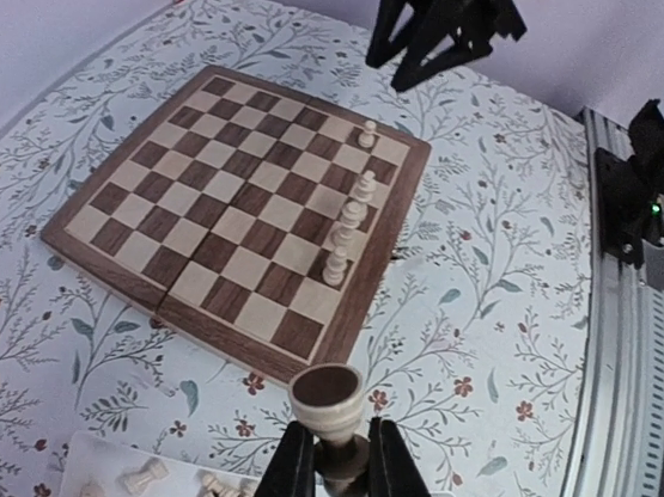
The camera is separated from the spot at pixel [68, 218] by 0.315 metres.
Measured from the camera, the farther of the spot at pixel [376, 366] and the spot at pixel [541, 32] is the spot at pixel [541, 32].
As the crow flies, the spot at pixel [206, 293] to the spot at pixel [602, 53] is 0.660 metres.
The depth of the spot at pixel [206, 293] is 0.300 metres.
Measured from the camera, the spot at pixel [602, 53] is 0.500 metres away.
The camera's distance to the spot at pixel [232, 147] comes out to 0.379 metres.
